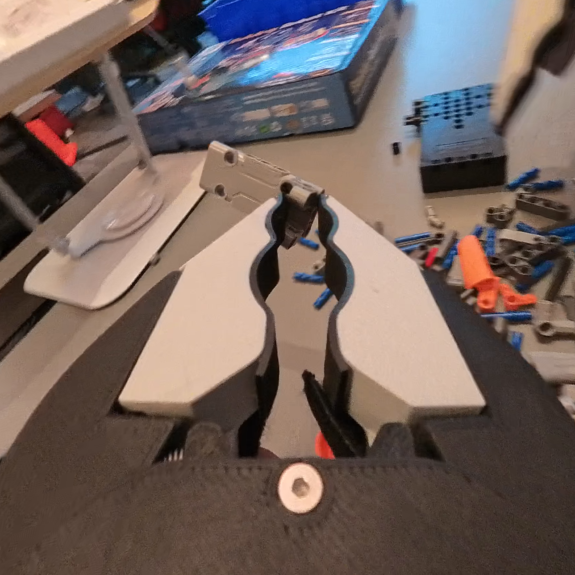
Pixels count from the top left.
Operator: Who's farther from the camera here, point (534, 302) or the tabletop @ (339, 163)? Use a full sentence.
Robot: Comparing the tabletop @ (339, 163) and point (534, 302), the more distant object is the tabletop @ (339, 163).
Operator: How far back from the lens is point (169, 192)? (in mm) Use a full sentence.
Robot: The range from the camera to point (169, 192) is 403 millimeters.
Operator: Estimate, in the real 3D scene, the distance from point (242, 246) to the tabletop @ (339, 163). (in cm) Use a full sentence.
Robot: Point (242, 246) and the tabletop @ (339, 163) are 25.3 centimeters apart.
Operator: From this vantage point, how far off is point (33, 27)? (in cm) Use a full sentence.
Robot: Relative to the camera, point (33, 27) sits at a depth of 26.2 centimeters.
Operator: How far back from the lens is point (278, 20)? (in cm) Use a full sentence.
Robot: Measured from the camera, point (278, 20) is 49.1 centimeters away.
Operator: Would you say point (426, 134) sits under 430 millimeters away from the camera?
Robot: Yes.
